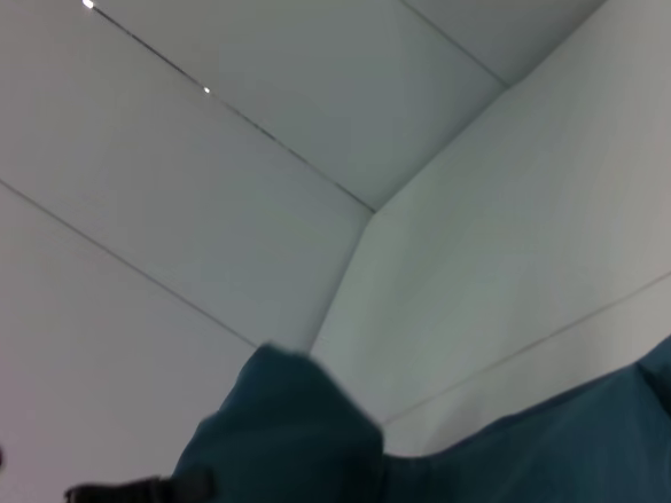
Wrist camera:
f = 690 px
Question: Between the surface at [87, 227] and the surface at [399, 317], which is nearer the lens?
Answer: The surface at [399, 317].

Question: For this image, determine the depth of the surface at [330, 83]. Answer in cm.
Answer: 116.1 cm.

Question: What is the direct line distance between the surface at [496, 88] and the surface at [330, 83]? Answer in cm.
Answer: 27.0 cm.

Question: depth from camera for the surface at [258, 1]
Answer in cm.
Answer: 109.2 cm.

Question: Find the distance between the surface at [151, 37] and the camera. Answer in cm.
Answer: 120.2 cm.

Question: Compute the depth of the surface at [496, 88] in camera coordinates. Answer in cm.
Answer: 108.2 cm.

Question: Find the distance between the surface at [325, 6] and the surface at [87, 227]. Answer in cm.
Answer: 49.6 cm.

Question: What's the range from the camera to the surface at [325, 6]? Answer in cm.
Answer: 106.5 cm.

